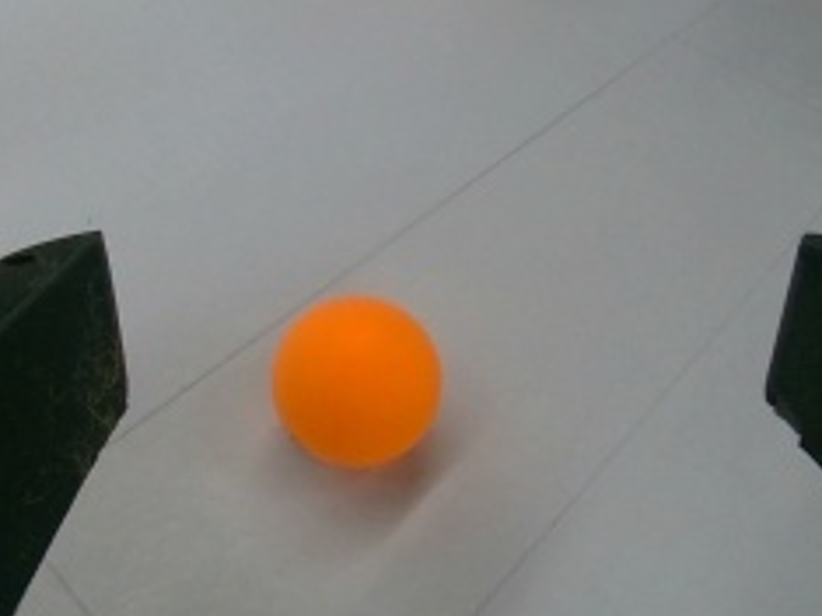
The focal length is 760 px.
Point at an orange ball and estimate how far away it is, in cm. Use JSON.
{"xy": [355, 376], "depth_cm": 16.4}
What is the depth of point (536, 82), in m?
0.294
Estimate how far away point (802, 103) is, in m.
0.300
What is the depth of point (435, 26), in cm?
31.2
